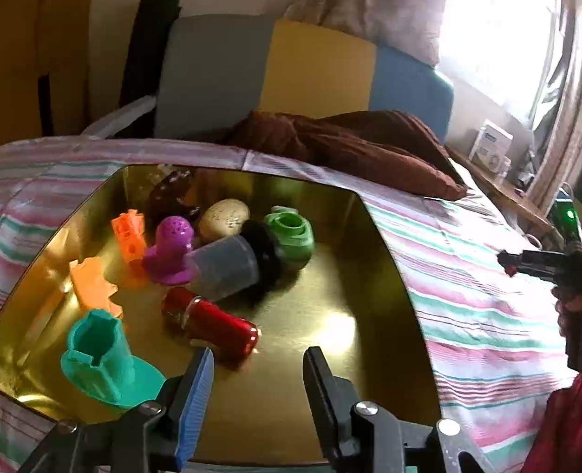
brown pillow (x, y) = (x=356, y=148)
which farther point (x=274, y=165) or point (x=338, y=285) = point (x=274, y=165)
